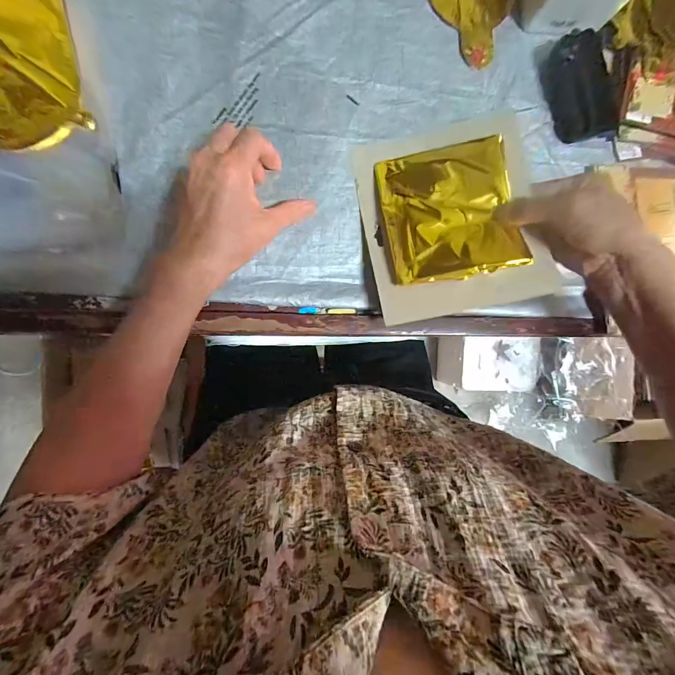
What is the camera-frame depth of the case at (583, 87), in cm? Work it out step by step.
Opposite edges: (565, 34), (593, 138)
True size across the view ≈ 11.9 cm
Apparent size = √((593 - 565)² + (138 - 34)²) = 108 px
Focal length ≈ 350 px
Depth = focal length · true size / apparent size = 350 · 11.9 / 108 = 38.6 cm
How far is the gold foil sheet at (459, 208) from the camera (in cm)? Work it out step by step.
Opposite edges: (380, 227), (510, 196)
True size across the view ≈ 13.0 cm
Apparent size = √((510 - 380)² + (227 - 196)²) = 134 px
Depth = focal length · true size / apparent size = 350 · 13.0 / 134 = 34.0 cm
